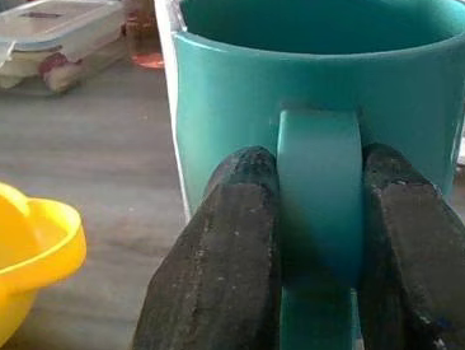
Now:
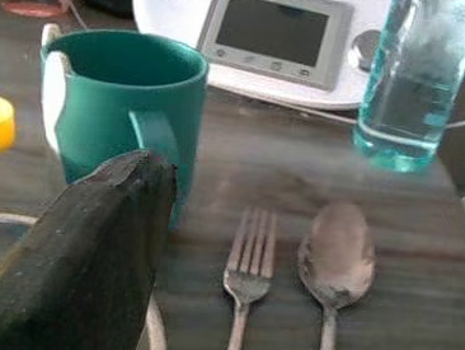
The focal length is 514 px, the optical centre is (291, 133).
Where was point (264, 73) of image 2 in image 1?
hidden
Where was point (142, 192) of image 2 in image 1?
on the gripper
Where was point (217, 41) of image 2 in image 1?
hidden
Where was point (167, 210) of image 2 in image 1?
on the gripper
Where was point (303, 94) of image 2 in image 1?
hidden
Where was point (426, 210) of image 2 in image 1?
out of view
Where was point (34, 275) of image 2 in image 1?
on the gripper
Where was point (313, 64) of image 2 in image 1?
hidden
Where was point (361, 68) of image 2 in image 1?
out of view
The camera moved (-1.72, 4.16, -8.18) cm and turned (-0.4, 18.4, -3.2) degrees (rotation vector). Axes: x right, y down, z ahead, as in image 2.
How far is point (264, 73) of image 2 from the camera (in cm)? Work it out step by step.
Same point in image 1: hidden, so can't triangulate
Depth by eye ~ 44.3 cm
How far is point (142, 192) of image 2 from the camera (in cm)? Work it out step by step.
Same point in image 1: it moves with the camera, so can't triangulate
Depth by eye ~ 8.4 cm
